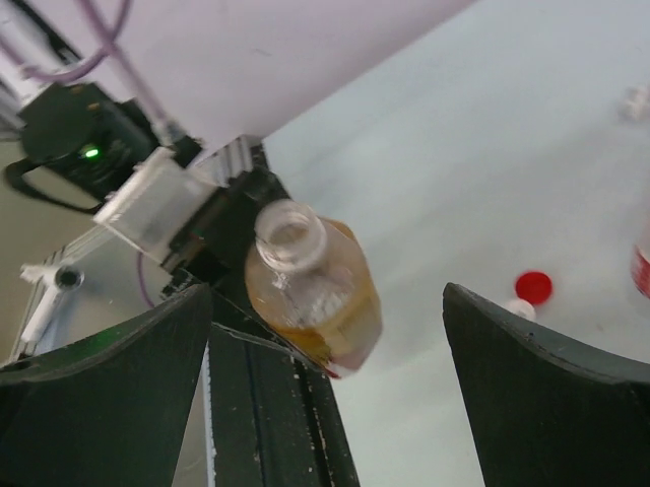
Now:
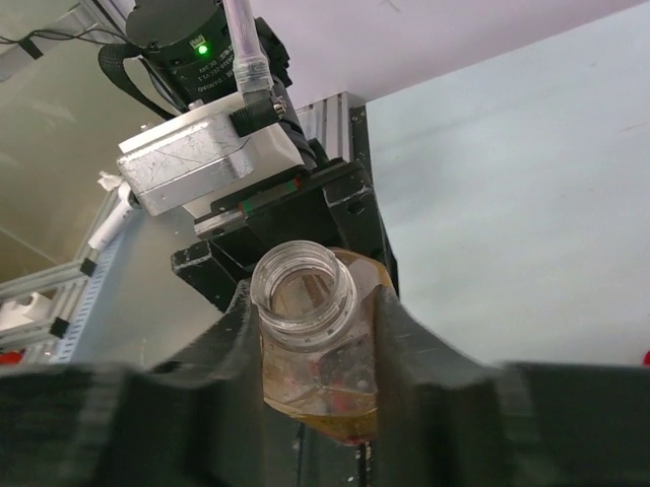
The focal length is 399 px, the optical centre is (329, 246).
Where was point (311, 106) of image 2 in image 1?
[215, 154]
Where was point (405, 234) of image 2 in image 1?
hidden
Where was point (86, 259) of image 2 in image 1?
[22, 353]
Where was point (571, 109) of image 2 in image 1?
[426, 104]
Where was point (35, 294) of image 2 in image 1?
out of view
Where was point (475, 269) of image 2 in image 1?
[378, 255]
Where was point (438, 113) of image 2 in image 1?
[323, 133]
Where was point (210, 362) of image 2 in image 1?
on the gripper
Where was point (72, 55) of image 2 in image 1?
out of view
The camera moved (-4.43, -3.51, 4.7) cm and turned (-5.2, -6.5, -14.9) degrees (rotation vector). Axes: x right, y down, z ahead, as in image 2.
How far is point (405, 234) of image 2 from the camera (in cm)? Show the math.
Match in image 1: hidden, so can't triangulate
Estimated depth: about 49.9 cm
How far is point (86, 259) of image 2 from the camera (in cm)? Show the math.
Match in image 1: (22, 353)
Lens distortion: small
Corrected for the turn = (22, 353) rotated by (5.2, 6.5, 14.9) degrees = (80, 240)
Parallax in y = 240 - 259 = -19 px
Pixels from centre = 240 - 246 = -6 px
Depth = (focal length * move down - pixels from centre * move ahead) / parallax = (399 * (-3.51) - (-6) * 4.7) / (-19) = (-1400.49 - (-28.2)) / (-19) = -1372.29 / (-19) = 72.2 cm
